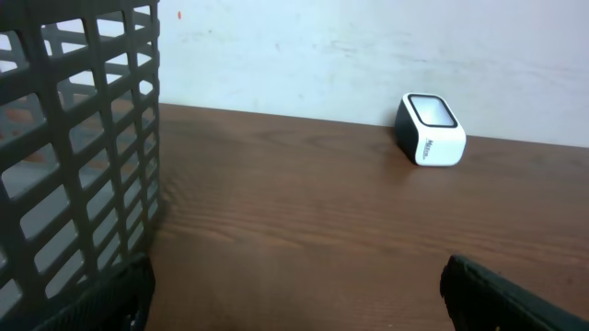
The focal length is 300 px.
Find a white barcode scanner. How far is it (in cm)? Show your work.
Position in the image: (428, 129)
Edge pixels: (394, 128), (464, 132)
Size in pixels = √((464 − 394)² + (132 − 128)²) = 70 px
True size ≈ 11.7 cm
Depth = focal length × true size ÷ size in pixels = 300 × 11.7 ÷ 70 = 50.1 cm
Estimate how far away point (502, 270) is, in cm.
32.8
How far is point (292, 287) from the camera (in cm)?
28.3
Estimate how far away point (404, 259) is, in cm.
32.7
